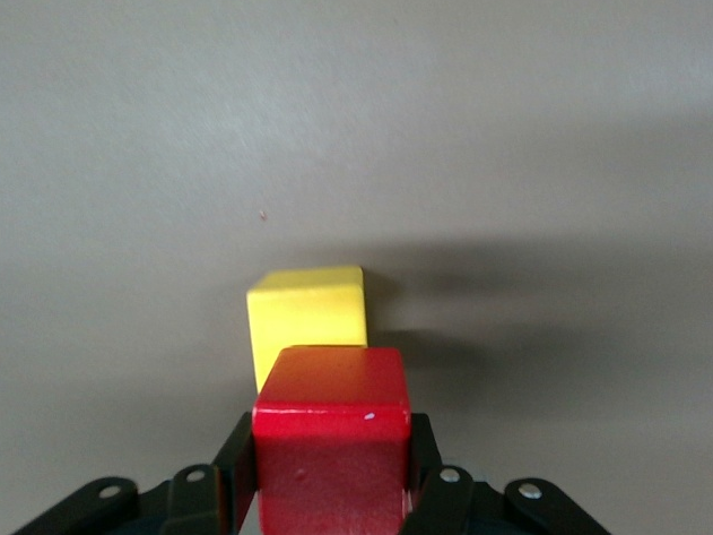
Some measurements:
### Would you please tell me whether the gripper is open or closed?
The gripper's jaws appear to be closed around an object, held apart by it.

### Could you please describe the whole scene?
A black gripper at the bottom of the view is holding a red block over a plain grey surface. A yellow block is partly hidden behind the red one, and soft shadows fall to the right.

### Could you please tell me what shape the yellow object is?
Block-shaped, with slightly rounded edges.

### Estimate the camera's range to the red block near <331, 446>. (Unit: m) Round it.
0.14 meters

